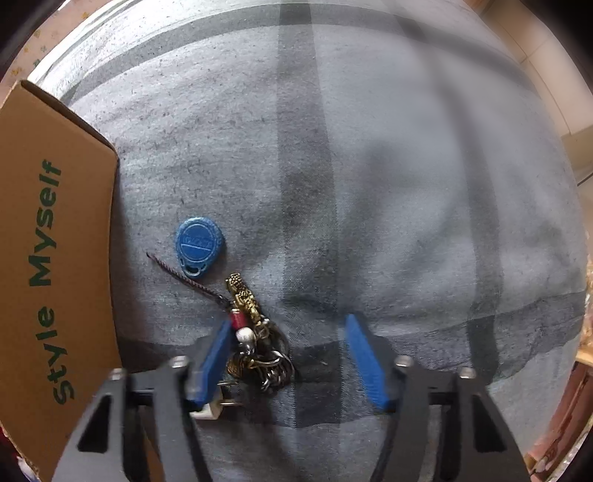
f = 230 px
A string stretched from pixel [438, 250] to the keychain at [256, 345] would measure 10.9 centimeters.
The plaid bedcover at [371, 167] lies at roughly 11.0 centimeters from the camera.
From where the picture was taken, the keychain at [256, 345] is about 10.9 centimeters away.
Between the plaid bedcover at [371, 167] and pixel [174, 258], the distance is 11.7 centimeters.
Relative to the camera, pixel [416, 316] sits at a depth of 10.6 centimeters.
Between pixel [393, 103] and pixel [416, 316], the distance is 12.9 centimeters.
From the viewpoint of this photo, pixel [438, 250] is 10.6 centimeters away.
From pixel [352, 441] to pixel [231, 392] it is 8.2 centimeters.
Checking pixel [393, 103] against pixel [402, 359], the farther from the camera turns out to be pixel [393, 103].
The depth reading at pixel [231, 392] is 11.1 centimeters.
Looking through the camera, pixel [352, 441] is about 10.4 centimeters away.
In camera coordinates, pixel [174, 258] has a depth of 11.4 centimeters.
